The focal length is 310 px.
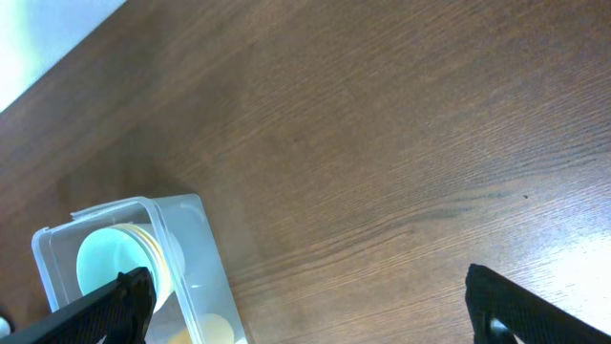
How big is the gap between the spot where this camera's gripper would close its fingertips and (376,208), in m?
0.26

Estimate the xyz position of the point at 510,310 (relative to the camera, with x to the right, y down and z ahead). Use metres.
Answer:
(0.050, 0.034, 0.074)

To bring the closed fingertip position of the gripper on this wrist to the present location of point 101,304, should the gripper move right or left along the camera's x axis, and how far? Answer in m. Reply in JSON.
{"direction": "left", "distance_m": 0.047}

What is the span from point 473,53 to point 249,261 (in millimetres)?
339

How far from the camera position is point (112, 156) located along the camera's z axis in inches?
17.43

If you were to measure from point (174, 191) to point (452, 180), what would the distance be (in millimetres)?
342

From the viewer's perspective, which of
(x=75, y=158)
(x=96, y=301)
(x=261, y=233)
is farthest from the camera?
(x=75, y=158)

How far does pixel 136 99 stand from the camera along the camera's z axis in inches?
16.60

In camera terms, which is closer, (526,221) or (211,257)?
(526,221)

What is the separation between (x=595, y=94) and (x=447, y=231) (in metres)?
0.18

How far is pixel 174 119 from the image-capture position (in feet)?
1.33

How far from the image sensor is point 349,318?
359mm

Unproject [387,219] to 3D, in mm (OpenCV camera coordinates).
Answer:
(92, 53, 336)

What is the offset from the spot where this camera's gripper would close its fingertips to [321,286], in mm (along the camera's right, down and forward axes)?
(22, 102, 271)

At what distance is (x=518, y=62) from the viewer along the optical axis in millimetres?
288

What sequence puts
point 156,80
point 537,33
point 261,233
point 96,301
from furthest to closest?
point 156,80, point 261,233, point 537,33, point 96,301

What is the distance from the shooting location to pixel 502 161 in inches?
11.79

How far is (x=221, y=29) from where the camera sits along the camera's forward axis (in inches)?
14.76

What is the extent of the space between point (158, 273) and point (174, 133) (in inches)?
6.94

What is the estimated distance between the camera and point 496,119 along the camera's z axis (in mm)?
298

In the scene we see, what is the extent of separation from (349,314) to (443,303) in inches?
4.07

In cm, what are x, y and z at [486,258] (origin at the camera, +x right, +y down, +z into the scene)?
(18.6, 8.9, 31.1)

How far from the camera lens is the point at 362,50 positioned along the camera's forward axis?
12.95 inches

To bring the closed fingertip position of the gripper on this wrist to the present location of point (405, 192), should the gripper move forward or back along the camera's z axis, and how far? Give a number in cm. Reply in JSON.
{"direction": "forward", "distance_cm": 23.4}

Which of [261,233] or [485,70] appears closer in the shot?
[485,70]

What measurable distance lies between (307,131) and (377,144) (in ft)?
0.26

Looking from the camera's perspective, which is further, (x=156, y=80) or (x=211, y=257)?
(x=156, y=80)
